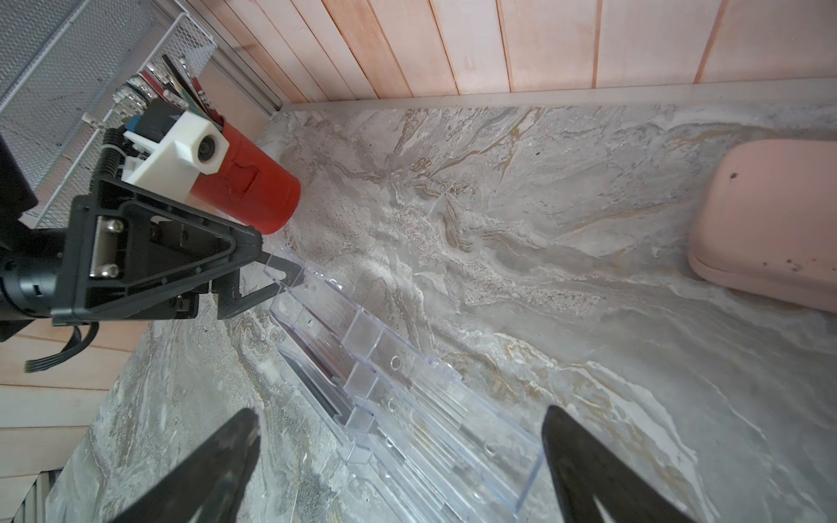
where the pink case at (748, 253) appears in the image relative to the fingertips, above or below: above
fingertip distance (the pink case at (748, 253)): 19 centimetres
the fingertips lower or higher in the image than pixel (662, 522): higher
